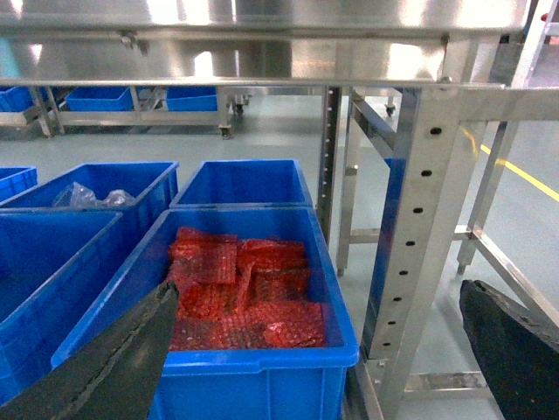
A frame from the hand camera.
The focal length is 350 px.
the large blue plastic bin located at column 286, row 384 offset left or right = left 10 mm
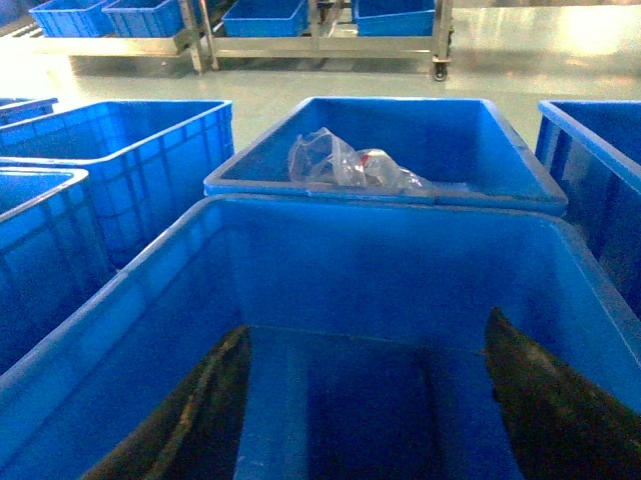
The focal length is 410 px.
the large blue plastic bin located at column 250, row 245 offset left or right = left 83 mm
